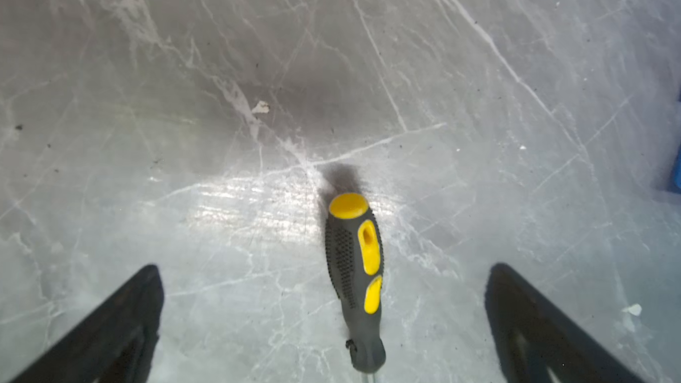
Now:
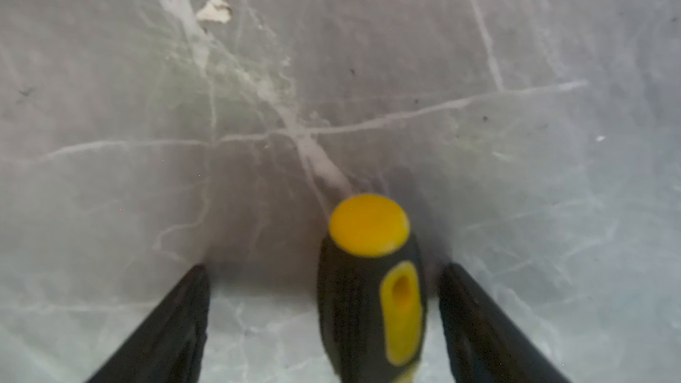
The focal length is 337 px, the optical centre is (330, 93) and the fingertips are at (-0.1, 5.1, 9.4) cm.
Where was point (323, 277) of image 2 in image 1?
[328, 237]
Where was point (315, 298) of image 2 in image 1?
[322, 263]
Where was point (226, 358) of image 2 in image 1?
[270, 313]
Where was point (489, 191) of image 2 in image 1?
[409, 184]
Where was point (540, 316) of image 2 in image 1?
[447, 254]
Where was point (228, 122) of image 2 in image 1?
[269, 164]
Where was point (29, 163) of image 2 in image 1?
[154, 202]
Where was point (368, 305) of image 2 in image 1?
[352, 242]
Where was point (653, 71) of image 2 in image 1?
[475, 114]
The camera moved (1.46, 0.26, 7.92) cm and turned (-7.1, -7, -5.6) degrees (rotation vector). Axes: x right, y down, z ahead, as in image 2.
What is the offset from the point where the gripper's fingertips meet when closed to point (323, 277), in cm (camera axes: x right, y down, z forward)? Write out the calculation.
In image 1: (328, 237)
Lens distortion: small
With the camera's turn undone = (328, 237) rotated by (7.1, 7, 5.6) degrees = (357, 192)
Disparity in y = 192 - 277 = -85 px
Pixels from centre = 192 - 93 = 99 px
Depth = (focal length × move down - pixels from centre × move ahead) / disparity = (337 × 0.26 - 99 × 7.92) / (-85) = (87.62 - 784.08) / (-85) = -696.46 / (-85) = 8.2 cm
Right of the camera ≈ -0.2 cm
Down from the camera ≈ 4.2 cm
From the fingertips = (right, down, depth) - fingertips = (-0.2, 4.2, 8.2) - (-0.1, 5.1, 9.4) = (-0.1, -0.9, -1.2) cm
If I closed now, would that point be between the fingertips? maybe
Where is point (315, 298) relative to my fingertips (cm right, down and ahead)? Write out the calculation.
In image 1: (322, 263)
Lens distortion: small
With the camera's turn undone = (322, 263) rotated by (7.1, 7, 5.6) degrees = (349, 214)
Disparity in y = 214 - 298 = -84 px
Pixels from centre = 214 - 93 = 121 px
Depth = (focal length × move down - pixels from centre × move ahead) / disparity = (337 × 0.26 - 121 × 7.92) / (-84) = (87.62 - 958.32) / (-84) = -870.7 / (-84) = 10.4 cm
Right of the camera ≈ -0.5 cm
Down from the camera ≈ 6.0 cm
From the fingertips = (right, down, depth) - fingertips = (-0.5, 6.0, 10.4) - (-0.1, 5.1, 9.4) = (-0.4, 0.9, 1.0) cm
If I closed now, would that point be between the fingertips? maybe
